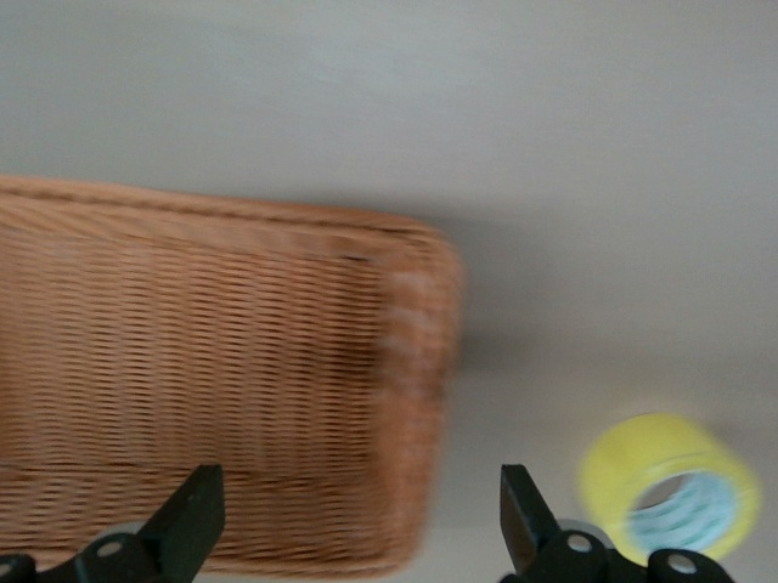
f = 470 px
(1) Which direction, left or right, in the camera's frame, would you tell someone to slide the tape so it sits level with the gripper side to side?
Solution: left
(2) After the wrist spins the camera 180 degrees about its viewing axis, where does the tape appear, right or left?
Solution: left
